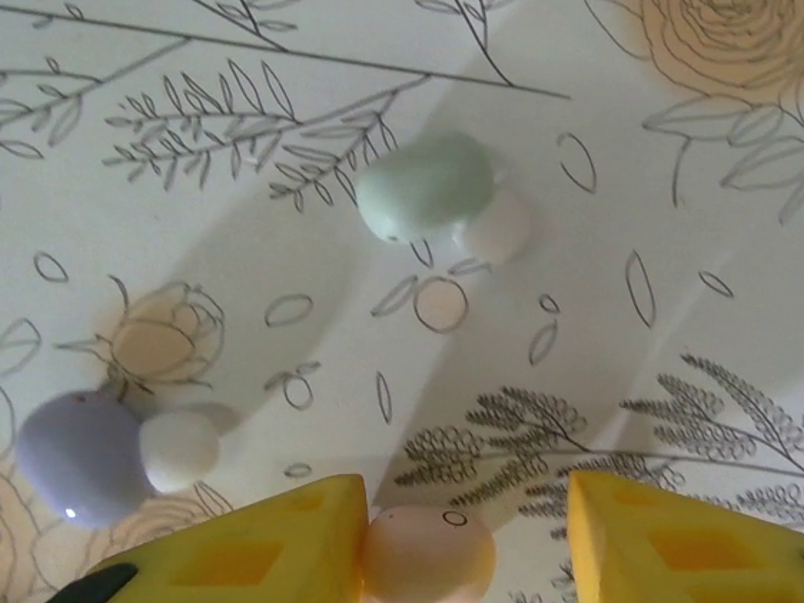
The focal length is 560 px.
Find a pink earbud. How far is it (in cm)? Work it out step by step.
Position in the image: (427, 557)
Edge pixels: (363, 563), (493, 569)
Size in the image = √((493 − 363)² + (569 − 563)²) = 130 px
Real size ≈ 2.1 cm
Distance = focal length × real size ÷ size in the image = 560 × 2.1 ÷ 130 = 9.0 cm
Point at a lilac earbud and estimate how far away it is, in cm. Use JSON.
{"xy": [75, 457], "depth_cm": 8.0}
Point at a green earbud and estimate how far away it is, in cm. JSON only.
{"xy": [425, 188], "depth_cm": 9.2}
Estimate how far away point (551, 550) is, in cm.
9.8
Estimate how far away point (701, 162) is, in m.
0.098
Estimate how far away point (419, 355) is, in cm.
9.6
